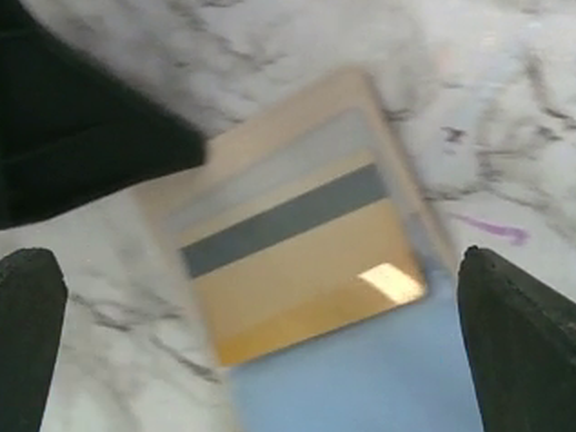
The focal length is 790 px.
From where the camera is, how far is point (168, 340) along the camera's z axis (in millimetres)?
320

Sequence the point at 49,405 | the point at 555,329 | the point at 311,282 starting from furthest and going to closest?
the point at 49,405, the point at 311,282, the point at 555,329

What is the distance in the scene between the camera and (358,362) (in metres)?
0.289

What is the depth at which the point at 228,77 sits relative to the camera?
11.80 inches

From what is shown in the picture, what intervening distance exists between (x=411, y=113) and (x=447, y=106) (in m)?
0.013

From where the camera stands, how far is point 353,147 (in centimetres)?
28.4

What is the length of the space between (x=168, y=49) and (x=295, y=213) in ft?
0.274

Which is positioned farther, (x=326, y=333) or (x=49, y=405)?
(x=49, y=405)

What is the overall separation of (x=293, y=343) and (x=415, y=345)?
1.81 inches

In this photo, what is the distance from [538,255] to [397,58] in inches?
3.25

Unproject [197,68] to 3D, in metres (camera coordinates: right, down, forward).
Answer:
(-0.035, -0.058, 0.304)

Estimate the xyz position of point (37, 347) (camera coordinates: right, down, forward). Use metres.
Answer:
(-0.042, 0.022, 0.135)

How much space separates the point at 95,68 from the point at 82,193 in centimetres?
4.4

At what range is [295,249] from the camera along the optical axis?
292 mm

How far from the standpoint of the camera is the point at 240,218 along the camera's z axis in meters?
0.302

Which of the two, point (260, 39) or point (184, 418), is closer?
point (260, 39)

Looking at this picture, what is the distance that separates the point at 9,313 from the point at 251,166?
18.2 cm

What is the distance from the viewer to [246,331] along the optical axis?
0.302 meters

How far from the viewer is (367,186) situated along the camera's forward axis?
28.2 cm

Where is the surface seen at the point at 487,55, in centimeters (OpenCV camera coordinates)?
(6.7, -5.5, 26.4)

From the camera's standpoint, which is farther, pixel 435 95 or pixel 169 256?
pixel 169 256

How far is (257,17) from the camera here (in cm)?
29.3

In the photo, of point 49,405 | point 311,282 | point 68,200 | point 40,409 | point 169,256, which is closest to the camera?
point 40,409
